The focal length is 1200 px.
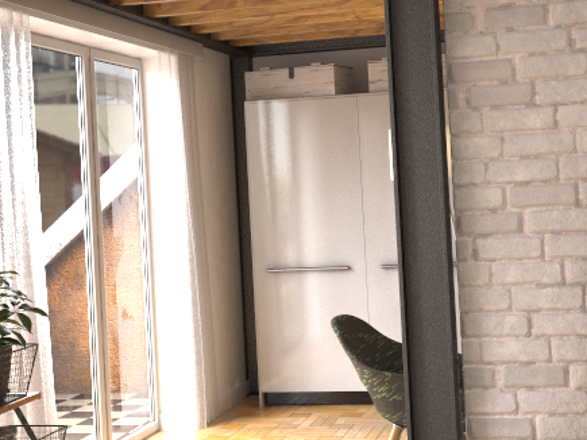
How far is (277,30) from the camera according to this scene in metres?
7.40

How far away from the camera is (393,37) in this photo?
3.35 meters

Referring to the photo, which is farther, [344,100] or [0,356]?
[344,100]

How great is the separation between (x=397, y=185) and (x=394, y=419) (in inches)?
85.5

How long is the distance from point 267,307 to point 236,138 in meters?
1.27

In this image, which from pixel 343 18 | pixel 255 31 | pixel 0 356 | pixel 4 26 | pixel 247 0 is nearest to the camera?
pixel 0 356

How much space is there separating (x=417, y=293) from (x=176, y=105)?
3.91 m

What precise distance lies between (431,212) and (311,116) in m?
4.42

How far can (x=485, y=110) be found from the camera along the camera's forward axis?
11.0 ft

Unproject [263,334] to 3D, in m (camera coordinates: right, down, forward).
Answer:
(-0.19, 0.74, 7.85)

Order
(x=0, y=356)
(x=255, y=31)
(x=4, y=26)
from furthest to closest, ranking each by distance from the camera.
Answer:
(x=255, y=31), (x=4, y=26), (x=0, y=356)

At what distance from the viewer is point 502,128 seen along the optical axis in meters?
3.33

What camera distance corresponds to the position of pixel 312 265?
775 cm

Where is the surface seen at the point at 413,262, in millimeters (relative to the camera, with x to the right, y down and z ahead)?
(337, 118, 3362)

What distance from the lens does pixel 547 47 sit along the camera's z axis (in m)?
3.29

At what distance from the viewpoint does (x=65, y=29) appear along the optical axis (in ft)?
18.9

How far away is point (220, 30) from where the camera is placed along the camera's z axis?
7073 mm

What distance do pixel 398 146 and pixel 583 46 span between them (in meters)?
0.58

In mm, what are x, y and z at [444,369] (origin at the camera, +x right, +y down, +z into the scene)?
(421, 414, 3354)

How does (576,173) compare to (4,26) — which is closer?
(576,173)

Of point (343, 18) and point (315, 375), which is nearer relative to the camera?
point (343, 18)

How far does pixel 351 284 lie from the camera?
303 inches

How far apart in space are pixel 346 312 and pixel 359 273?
0.88ft
